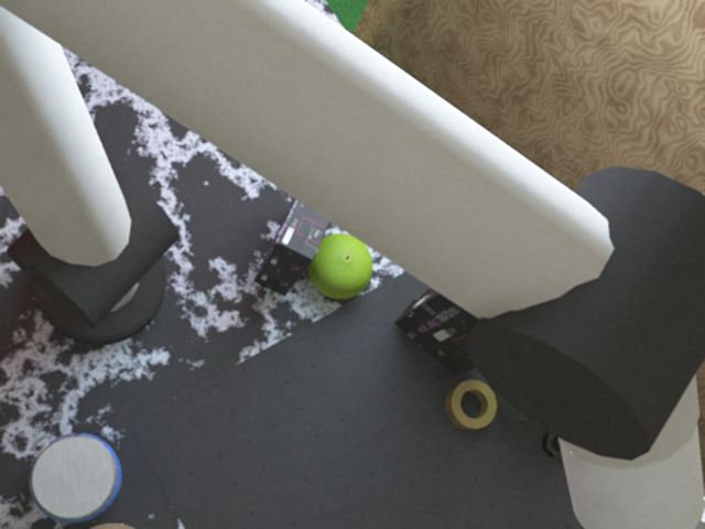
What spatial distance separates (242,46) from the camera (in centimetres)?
34.3

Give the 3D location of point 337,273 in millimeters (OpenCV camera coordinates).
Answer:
(-15, 10, 881)

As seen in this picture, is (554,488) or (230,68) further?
(554,488)

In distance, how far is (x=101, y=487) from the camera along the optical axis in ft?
2.40

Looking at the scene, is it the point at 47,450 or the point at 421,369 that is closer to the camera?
the point at 47,450

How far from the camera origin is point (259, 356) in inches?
35.43

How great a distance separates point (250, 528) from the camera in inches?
33.61

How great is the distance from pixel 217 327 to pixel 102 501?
229mm

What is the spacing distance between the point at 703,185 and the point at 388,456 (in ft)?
1.56

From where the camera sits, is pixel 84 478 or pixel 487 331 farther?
pixel 84 478

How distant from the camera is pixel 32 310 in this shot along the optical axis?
85.8cm

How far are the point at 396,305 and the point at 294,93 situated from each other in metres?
0.62

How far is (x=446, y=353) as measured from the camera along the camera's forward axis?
0.91 metres

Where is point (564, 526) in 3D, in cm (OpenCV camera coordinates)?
(23.4, 28.9, 93.3)

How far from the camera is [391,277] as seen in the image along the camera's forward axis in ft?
3.15

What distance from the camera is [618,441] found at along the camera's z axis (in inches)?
15.67

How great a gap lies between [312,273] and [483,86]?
50.2 cm
